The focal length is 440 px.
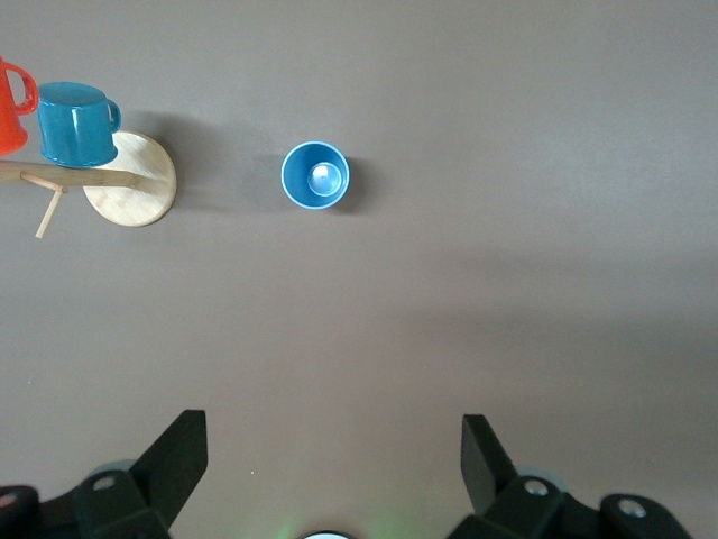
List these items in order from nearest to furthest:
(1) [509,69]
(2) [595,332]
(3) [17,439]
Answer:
(1) [509,69]
(2) [595,332]
(3) [17,439]

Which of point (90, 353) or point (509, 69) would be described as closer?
point (509, 69)

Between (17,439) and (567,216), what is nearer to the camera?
(567,216)

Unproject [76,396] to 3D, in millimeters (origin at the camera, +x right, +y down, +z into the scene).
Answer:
(-447, 192, 674)

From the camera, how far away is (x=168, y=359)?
660 mm

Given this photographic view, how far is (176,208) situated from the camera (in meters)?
0.619

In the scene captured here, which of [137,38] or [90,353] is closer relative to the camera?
[137,38]

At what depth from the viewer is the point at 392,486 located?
691mm

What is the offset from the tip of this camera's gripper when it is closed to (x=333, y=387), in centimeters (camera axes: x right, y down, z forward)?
(-3.4, 11.1, 49.9)

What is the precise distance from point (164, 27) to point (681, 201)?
2.456 ft

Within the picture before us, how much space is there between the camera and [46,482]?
701mm

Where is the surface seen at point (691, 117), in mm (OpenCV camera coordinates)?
(445, -212, 584)

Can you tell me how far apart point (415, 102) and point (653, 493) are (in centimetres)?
70.6

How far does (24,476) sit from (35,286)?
0.320 metres

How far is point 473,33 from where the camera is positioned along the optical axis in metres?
0.570

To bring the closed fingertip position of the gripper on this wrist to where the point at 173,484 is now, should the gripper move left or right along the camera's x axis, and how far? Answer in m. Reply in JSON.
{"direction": "left", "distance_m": 0.044}

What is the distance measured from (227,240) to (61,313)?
28.3 cm

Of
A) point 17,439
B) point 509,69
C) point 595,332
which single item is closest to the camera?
point 509,69

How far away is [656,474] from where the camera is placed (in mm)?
679

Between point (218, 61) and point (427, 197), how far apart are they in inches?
13.35

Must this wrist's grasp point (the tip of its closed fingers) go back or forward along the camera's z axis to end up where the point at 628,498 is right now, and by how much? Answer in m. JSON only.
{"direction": "back", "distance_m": 0.067}

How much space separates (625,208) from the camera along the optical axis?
1.991 ft

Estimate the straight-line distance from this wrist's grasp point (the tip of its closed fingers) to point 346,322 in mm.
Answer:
481

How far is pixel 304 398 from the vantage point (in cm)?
66.7

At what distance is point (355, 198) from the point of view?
24.12 inches

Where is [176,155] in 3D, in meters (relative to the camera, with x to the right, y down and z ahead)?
(-0.260, -0.166, 0.606)

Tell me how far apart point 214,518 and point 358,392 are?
0.327 m
